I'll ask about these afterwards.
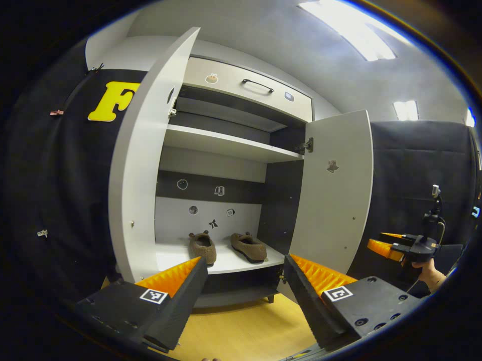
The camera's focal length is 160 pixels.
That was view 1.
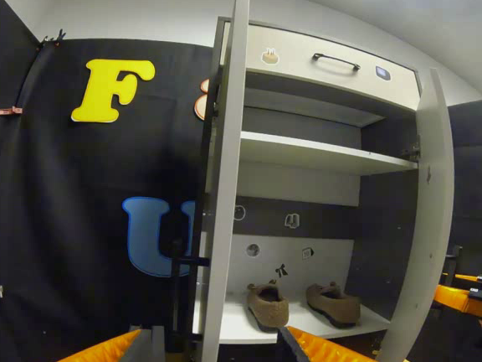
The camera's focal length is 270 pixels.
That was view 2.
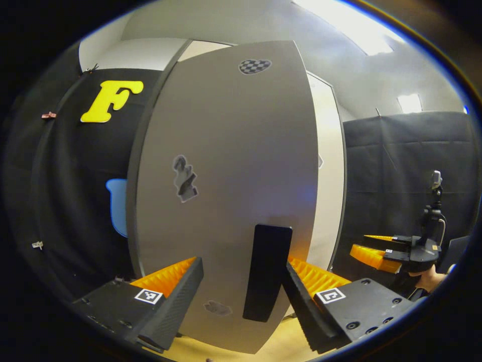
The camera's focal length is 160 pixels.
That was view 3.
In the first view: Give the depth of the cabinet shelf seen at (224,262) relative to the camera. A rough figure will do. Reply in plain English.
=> 0.50 m or so.
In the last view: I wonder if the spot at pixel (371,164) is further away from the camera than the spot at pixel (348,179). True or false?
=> false
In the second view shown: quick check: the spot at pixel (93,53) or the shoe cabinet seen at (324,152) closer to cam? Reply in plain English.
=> The shoe cabinet seen at (324,152) is closest.
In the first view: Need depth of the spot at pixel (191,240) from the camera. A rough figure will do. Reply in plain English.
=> Close to 0.55 m.
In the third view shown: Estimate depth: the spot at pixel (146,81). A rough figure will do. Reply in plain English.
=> Depth: 0.63 m.
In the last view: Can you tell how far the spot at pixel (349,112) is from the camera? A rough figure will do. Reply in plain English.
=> It's roughly 2.42 m from the lens.
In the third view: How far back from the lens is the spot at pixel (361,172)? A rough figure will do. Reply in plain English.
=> That's 1.01 m.
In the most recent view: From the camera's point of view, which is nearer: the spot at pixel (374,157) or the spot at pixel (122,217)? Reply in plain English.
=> The spot at pixel (122,217) is the nearer one.
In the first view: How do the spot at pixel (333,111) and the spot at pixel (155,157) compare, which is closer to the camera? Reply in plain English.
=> It looks like the spot at pixel (155,157) is nearer.
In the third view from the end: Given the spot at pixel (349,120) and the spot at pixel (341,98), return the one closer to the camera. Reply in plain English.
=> The nearer one is the spot at pixel (349,120).
